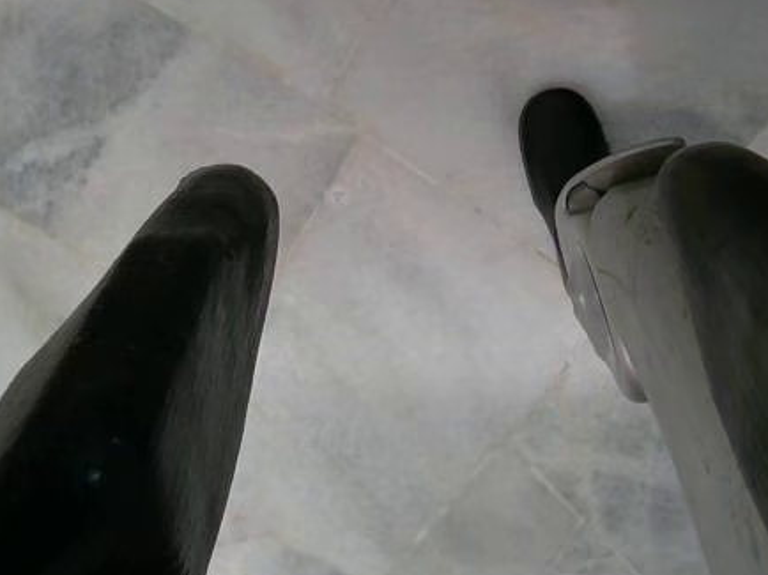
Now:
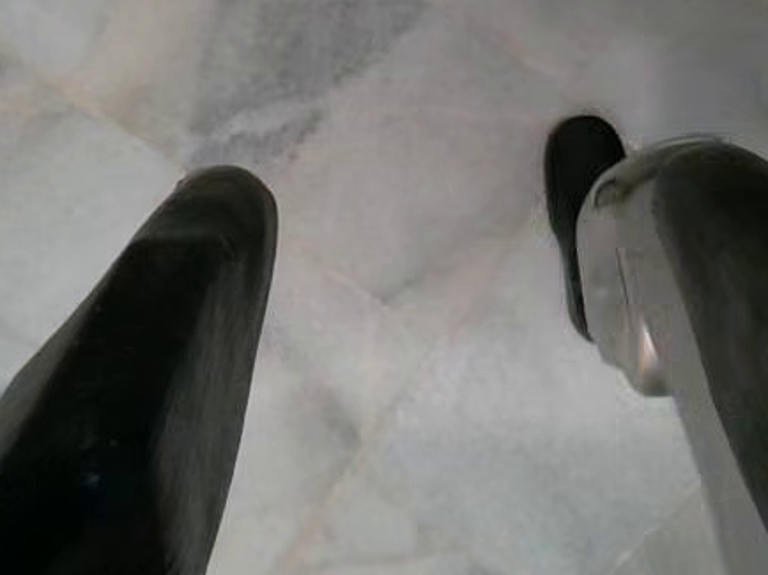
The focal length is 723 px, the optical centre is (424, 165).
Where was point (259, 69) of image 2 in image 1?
[41, 101]
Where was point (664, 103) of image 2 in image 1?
[416, 112]
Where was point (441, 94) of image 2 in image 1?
[210, 116]
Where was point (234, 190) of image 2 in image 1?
on the gripper
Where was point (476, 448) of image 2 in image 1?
[277, 442]
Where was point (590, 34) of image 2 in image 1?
[341, 50]
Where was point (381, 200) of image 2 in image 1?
hidden
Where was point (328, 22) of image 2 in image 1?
[99, 52]
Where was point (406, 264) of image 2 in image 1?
hidden
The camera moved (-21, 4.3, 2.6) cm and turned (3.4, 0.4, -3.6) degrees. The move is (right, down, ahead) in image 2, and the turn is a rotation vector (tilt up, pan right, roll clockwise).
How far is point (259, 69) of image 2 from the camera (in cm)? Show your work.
In image 1: (41, 101)
Lens distortion: small
Corrected for the turn = (41, 101) rotated by (-3.4, -0.4, 3.6) degrees = (40, 120)
Shift in x = 40 - 259 = -219 px
Pixels from centre = 40 - 424 = -384 px
Depth = (focal length × move right - pixels from centre × move ahead) / shift = (723 × (-21) - (-384) × 2.6) / (-219) = (-15183 - (-998.4)) / (-219) = -14184.6 / (-219) = 64.8 cm
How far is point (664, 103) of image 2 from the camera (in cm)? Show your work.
In image 1: (416, 112)
Lens distortion: small
Corrected for the turn = (416, 112) rotated by (-3.4, -0.4, 3.6) degrees = (413, 154)
Shift in x = 413 - 664 = -251 px
Pixels from centre = 413 - 424 = -11 px
Depth = (focal length × move right - pixels from centre × move ahead) / shift = (723 × (-21) - (-11) × 2.6) / (-251) = (-15183 - (-28.6)) / (-251) = -15154.4 / (-251) = 60.4 cm
